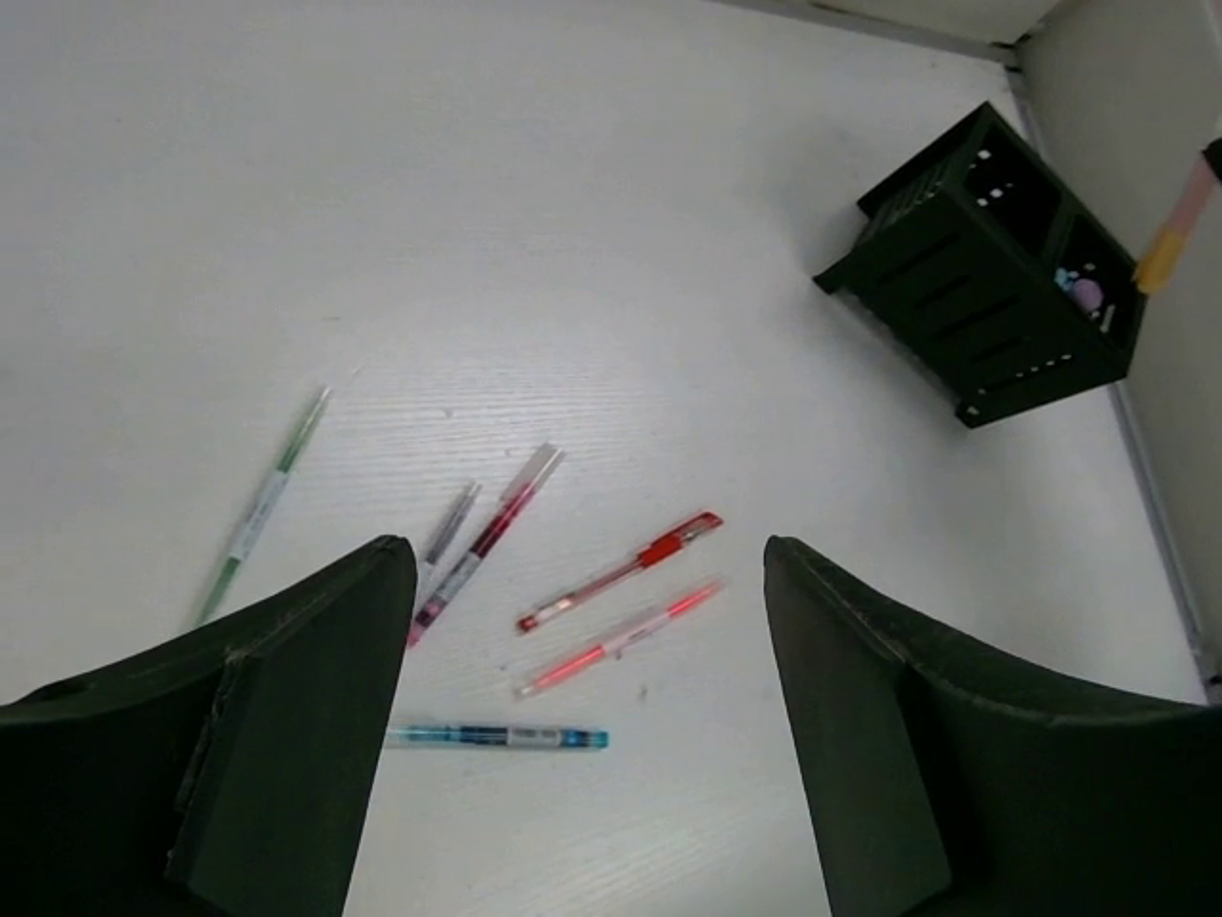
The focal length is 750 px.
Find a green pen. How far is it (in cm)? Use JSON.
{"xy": [249, 533], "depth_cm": 37.0}
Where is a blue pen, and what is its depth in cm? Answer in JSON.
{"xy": [503, 736], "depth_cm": 39.5}
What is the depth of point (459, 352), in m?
0.442
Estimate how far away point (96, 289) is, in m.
0.367
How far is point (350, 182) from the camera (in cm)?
43.7
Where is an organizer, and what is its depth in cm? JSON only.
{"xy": [978, 258], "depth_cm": 49.3}
